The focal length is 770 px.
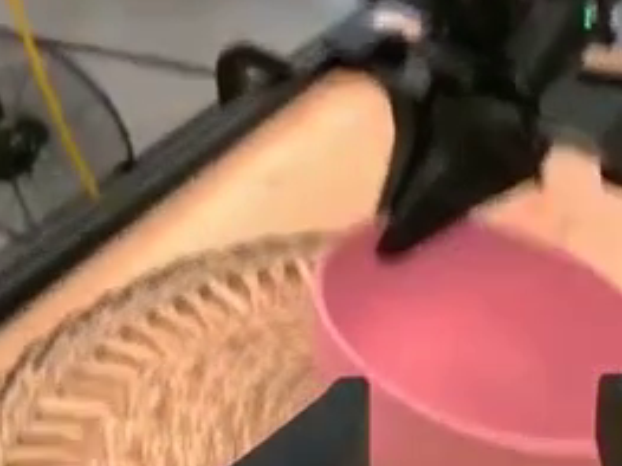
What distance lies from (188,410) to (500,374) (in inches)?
5.81

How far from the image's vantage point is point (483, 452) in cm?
24.0

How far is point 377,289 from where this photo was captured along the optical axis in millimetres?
351

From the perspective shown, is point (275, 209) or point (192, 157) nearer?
point (275, 209)

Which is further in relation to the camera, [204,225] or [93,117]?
[93,117]

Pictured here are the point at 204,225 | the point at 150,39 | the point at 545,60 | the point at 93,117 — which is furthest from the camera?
the point at 150,39

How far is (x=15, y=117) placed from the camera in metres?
1.715

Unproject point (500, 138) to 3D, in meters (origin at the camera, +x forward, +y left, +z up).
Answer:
(0.319, -0.080, 0.040)

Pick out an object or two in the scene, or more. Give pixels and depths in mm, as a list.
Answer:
- bowl (471, 346): 352 mm

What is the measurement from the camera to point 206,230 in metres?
0.511

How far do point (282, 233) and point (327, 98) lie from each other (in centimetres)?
22.2

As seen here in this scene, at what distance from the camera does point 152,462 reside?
343 mm

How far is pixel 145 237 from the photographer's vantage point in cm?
50.5

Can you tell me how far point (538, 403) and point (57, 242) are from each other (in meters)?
0.300

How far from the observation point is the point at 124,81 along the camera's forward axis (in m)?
2.991

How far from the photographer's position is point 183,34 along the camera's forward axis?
11.226ft

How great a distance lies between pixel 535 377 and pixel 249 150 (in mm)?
336

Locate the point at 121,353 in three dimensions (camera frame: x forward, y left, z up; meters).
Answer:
(0.407, 0.096, -0.062)
